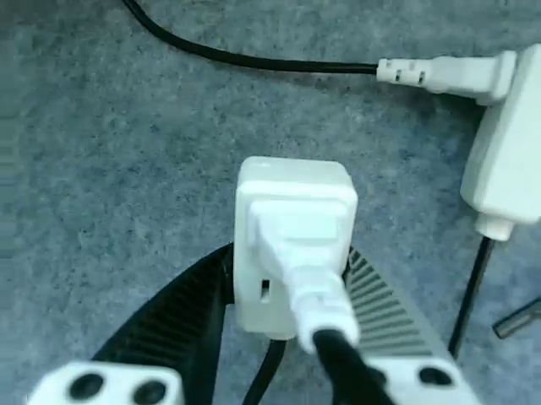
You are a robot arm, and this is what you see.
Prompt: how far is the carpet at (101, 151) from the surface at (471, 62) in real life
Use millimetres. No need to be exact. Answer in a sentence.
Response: They're about 149 mm apart.

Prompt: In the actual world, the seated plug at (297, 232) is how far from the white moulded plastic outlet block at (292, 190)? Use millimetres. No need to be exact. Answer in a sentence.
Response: That's roughly 11 mm.

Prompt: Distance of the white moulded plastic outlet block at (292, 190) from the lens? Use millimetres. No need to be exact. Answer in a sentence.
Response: That's 103 mm.

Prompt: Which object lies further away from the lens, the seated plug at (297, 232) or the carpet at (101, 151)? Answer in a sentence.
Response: I'd go with the carpet.

